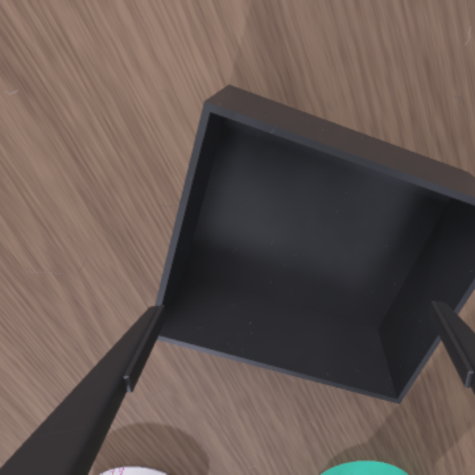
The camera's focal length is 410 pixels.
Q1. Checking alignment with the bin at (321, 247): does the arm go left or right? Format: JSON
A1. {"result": "right"}

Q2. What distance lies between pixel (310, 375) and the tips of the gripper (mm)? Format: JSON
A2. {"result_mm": 75}

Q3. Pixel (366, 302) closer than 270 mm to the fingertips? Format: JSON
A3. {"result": true}

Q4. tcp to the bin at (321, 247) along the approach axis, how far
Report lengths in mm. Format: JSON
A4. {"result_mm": 90}

